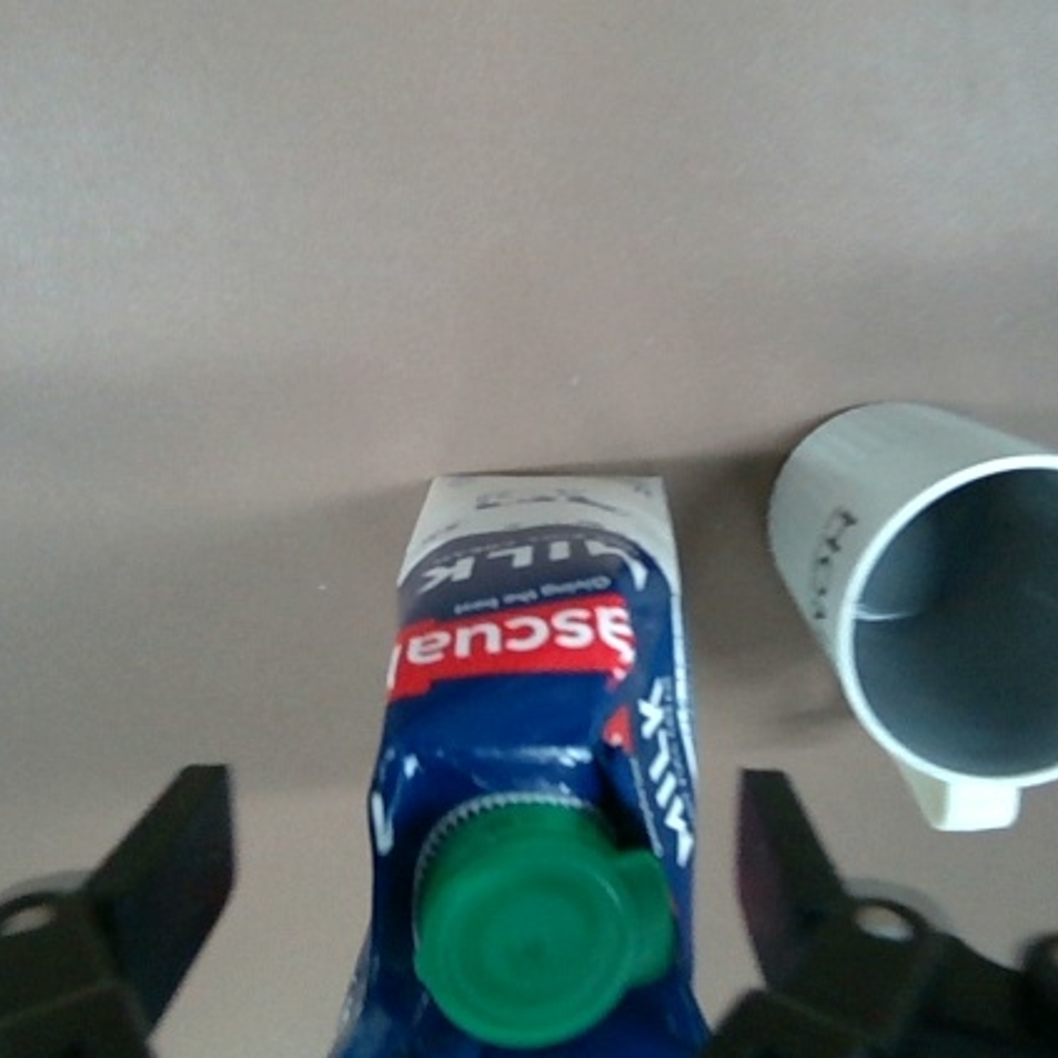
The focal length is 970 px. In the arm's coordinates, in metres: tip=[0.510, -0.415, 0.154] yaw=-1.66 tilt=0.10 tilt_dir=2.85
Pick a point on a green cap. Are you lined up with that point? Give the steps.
Green cap: pixel (542, 939)
Where the gripper would land: (483, 835)
Error right in the picture ≈ 0.011 m
Error up in the picture ≈ 0.008 m, after correcting for the viewing angle (in raw pixels, the point is below the landing spot)
Picture right, in the arm's axes = (cos(yaw), sin(yaw)) = (cos(-1.66), sin(-1.66)) = (-0.089, -0.996)
Picture up, in the arm's axes = (-sin(yaw), cos(yaw)) = (0.996, -0.089)
Move = error right · picture right + error up · picture up = 0.011 · (-0.089, -0.996) + 0.008 · (0.996, -0.089) = (0.007, -0.012) m
Target = tip + move = (0.510, -0.415) + (0.007, -0.012) = (0.517, -0.427) m
Distance to move = √(0.007² + (-0.012)²) = 0.014 m
Lined up (within 0.02 m)? 0.014 < 0.02, so yes
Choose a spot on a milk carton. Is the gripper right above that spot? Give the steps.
Milk carton: pixel (530, 794)
Where the gripper would land: (483, 835)
Error right in the picture ≈ 0.010 m
Error up in the picture ≈ 0.023 m
Picture right, in the arm's axes = (cos(yaw), sin(yaw)) = (cos(-1.66), sin(-1.66)) = (-0.089, -0.996)
Picture up, in the arm's axes = (-sin(yaw), cos(yaw)) = (0.996, -0.089)
Move = error right · picture right + error up · picture up = 0.010 · (-0.089, -0.996) + 0.023 · (0.996, -0.089) = (0.022, -0.012) m
Target = tip + move = (0.510, -0.415) + (0.022, -0.012) = (0.532, -0.427) m
Distance to move = √(0.022² + (-0.012)²) = 0.025 m
Lined up (within 0.02 m)? 0.025 ≥ 0.02, so no
